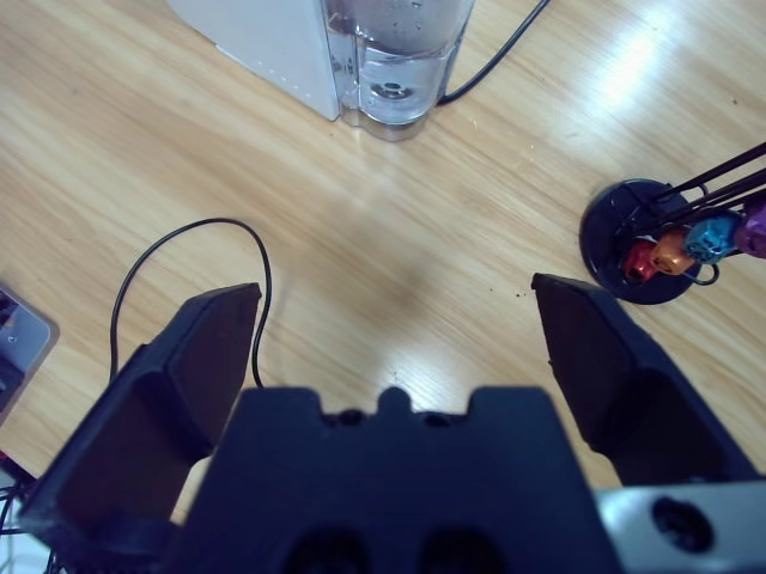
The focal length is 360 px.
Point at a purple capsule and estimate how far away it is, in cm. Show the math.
Pixel: (751, 233)
Edges: (750, 208), (750, 254)
Size in pixels = 254 - 208 = 46 px
Physical size ≈ 2.6 cm
Depth = focal length · physical size / size in pixels = 360 · 2.6 / 46 = 20.3 cm
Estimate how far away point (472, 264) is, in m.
0.304
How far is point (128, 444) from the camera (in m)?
0.066
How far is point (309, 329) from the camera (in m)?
0.292
